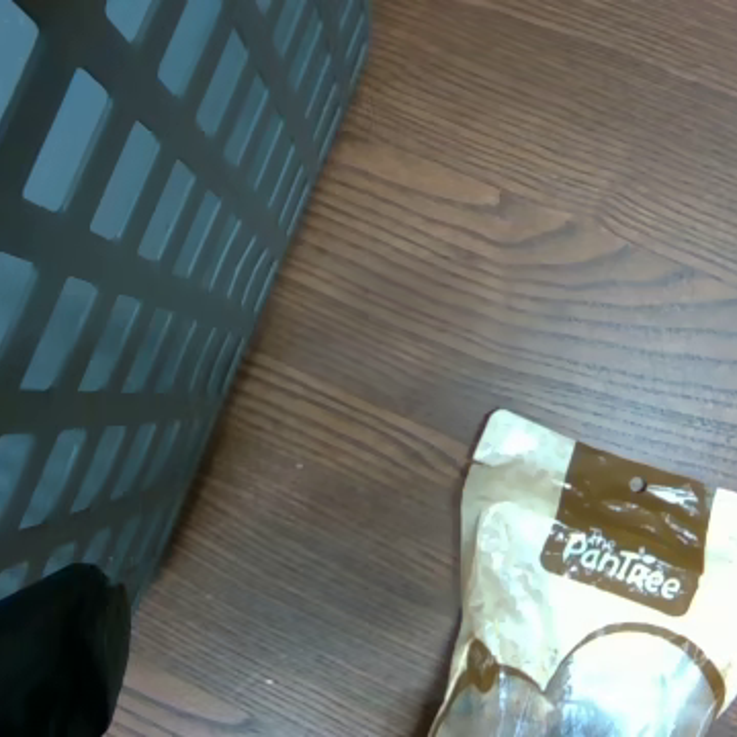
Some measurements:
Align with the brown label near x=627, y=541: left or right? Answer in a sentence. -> Measured against the claw, the brown label near x=627, y=541 lies right.
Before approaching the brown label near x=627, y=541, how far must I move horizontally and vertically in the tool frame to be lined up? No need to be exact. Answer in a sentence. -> The in-plane displacement from the gripper axis to the brown label near x=627, y=541 amounts to 3 inches right and 5 inches down.
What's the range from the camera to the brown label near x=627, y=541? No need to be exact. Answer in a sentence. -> In camera coordinates, the brown label near x=627, y=541 has a depth of 12 inches.
